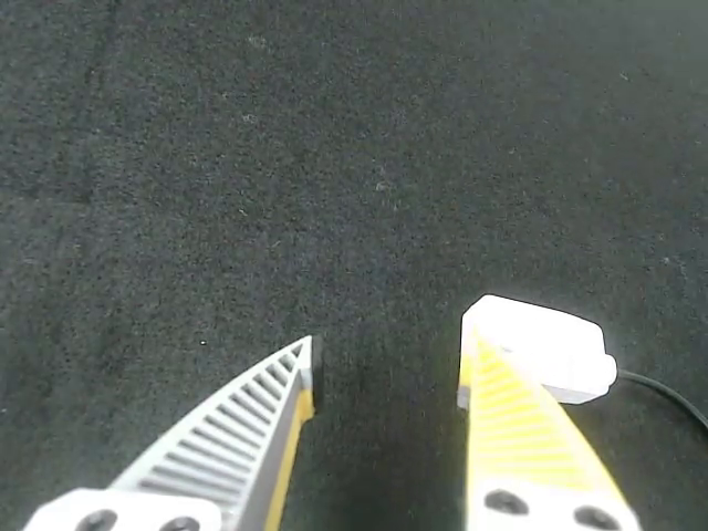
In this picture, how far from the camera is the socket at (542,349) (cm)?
17.5

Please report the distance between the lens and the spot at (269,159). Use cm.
21.2

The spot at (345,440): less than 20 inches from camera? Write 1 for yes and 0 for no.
1

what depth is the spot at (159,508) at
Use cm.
7.0

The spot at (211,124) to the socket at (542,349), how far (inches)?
6.2

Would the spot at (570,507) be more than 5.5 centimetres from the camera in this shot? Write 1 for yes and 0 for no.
1

